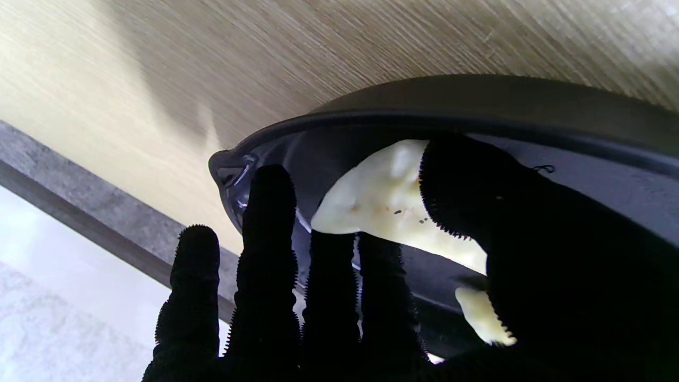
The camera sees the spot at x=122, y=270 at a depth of 340 mm.
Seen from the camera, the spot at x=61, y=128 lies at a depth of 276 mm.
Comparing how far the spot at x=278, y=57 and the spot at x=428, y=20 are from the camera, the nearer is the spot at x=428, y=20.
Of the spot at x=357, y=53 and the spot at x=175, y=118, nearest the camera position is the spot at x=357, y=53.
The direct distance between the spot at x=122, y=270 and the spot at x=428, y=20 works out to 402 mm.
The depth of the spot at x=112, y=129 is 218 mm.
